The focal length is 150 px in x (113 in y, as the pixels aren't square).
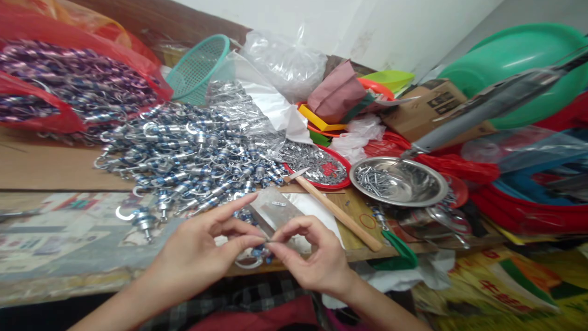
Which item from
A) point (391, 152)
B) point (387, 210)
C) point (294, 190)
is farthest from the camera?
point (391, 152)

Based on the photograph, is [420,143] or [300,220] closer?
[300,220]

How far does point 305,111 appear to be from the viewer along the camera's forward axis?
498 mm

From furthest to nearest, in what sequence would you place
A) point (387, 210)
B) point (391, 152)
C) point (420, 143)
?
point (391, 152), point (387, 210), point (420, 143)

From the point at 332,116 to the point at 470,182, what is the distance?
1.707ft

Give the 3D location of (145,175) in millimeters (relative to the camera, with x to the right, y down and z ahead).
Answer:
(-278, 25, 264)

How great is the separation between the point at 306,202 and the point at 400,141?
0.424 metres

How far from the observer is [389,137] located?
1.693 ft

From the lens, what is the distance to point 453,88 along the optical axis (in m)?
0.390

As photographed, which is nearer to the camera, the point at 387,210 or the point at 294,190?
the point at 294,190

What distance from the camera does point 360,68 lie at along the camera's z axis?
22.36 inches

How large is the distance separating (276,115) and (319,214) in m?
0.351

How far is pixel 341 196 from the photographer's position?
1.317 feet

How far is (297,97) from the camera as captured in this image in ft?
1.779

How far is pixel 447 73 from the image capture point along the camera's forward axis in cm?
45.3

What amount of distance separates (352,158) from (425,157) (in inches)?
8.58

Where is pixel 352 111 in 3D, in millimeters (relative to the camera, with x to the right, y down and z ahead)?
(161, -202, 422)

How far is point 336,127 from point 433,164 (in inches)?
13.28

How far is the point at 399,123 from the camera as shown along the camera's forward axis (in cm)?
48.6

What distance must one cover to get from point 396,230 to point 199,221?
0.413 m

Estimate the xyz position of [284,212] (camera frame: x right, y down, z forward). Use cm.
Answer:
(-1.6, 10.7, 25.3)

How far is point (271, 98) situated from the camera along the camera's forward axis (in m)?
0.425
